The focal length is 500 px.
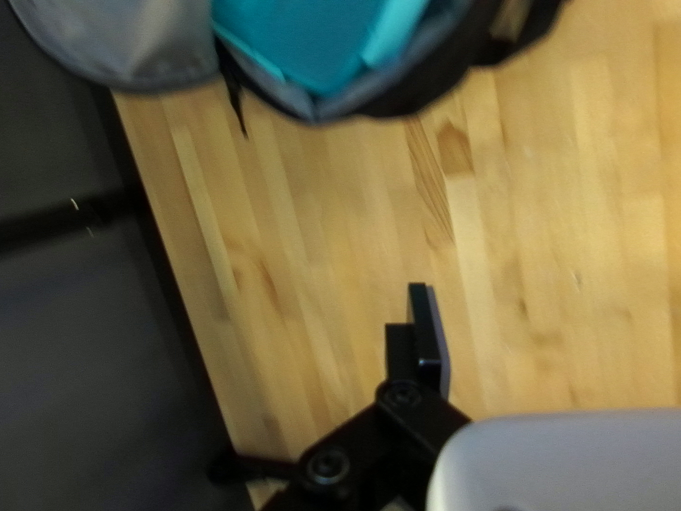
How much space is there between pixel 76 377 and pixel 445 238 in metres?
0.558

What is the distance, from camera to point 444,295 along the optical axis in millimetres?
483

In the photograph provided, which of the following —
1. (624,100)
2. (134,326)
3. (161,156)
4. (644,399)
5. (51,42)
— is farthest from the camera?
(134,326)

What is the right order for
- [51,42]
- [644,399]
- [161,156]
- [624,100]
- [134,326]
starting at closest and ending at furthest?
[51,42]
[624,100]
[644,399]
[161,156]
[134,326]

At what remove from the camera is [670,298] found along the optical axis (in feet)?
1.251

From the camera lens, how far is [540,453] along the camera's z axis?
6.9 cm

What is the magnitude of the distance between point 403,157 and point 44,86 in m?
0.540

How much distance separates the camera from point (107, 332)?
0.740m

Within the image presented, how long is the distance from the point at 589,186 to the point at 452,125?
0.409 ft

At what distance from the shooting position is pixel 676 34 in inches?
12.96

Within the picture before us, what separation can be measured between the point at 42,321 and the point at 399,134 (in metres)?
0.536

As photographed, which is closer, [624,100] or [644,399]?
[624,100]

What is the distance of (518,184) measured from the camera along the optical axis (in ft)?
1.357

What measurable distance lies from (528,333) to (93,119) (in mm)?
680

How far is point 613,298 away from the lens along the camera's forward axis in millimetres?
404

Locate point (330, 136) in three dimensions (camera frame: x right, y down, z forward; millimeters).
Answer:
(-9, -118, 489)

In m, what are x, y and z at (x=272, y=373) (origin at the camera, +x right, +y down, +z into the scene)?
(-0.089, 0.156, 0.647)

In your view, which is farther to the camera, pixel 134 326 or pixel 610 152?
pixel 134 326

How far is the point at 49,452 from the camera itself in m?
0.663

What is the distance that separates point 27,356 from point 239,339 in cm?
26.9

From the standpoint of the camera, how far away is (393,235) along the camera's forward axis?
0.491 meters

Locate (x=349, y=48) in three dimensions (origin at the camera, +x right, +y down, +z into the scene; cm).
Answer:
(0.7, -15.0, 35.7)

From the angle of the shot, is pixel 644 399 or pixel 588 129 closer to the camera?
pixel 588 129
